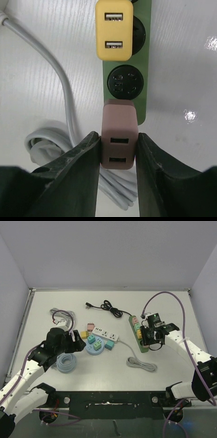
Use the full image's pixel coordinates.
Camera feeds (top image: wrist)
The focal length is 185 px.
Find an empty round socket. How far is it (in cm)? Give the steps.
Position in the image: (123, 81)
Edges: (107, 80), (143, 84)
Span in the image = sqrt((143 - 107)^2 + (84 - 80)^2) = 36 px
Actual span: about 3.7 cm
Distance from the camera = focal length * actual span / span in the image = 185 * 3.7 / 36 = 19.0 cm
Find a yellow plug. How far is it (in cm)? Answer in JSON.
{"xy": [114, 29], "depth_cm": 12.6}
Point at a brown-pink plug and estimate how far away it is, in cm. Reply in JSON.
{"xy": [119, 134], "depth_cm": 12.2}
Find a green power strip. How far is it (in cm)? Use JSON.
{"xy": [142, 56], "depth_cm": 18.1}
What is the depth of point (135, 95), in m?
0.192
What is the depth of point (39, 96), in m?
0.226
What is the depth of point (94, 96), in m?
0.225
